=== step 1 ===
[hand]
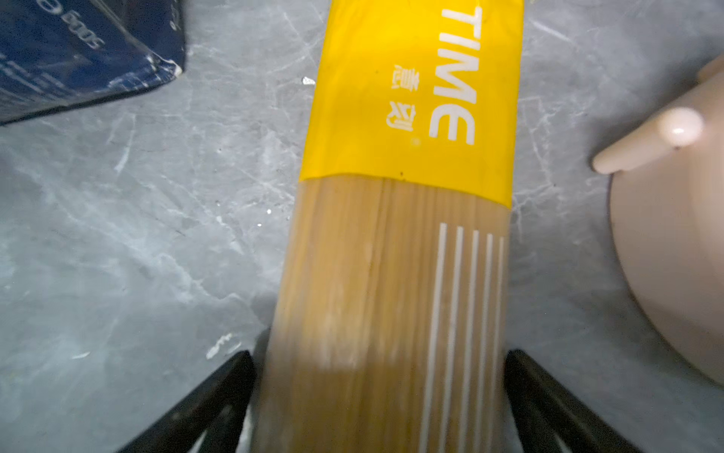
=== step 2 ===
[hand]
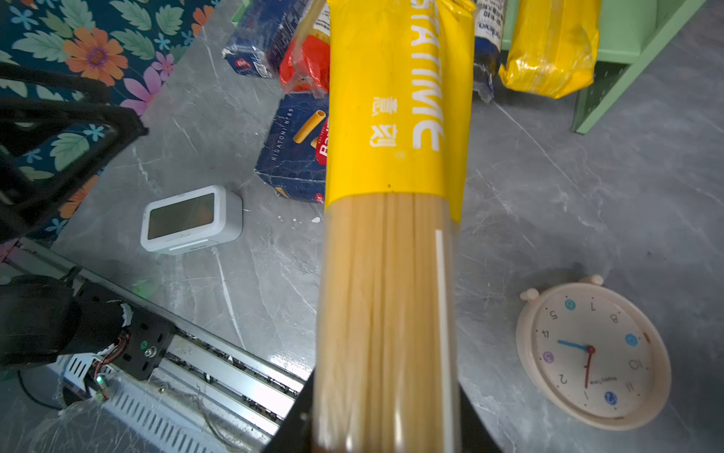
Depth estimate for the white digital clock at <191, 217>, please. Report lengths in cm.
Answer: 37.7
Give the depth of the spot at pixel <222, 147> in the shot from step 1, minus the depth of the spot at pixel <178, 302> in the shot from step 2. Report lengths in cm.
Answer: -27.5
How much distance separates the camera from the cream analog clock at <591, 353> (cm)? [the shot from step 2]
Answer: 25.4
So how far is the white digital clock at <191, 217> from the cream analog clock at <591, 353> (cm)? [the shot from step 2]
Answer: 52.2
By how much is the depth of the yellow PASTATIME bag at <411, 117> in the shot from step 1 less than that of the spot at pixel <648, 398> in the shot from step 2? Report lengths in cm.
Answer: 15.1
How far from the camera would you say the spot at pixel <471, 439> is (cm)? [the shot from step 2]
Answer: 5.8
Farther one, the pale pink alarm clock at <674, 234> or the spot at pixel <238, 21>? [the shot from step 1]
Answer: spot at pixel <238, 21>
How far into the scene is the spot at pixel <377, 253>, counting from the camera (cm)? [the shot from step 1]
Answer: 7.4
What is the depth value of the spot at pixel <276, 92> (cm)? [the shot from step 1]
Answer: 11.8
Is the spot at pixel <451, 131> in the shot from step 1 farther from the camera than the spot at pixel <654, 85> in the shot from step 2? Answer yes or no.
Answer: no
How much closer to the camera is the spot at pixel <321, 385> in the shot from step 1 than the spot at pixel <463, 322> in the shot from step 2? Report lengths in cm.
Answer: 24.5
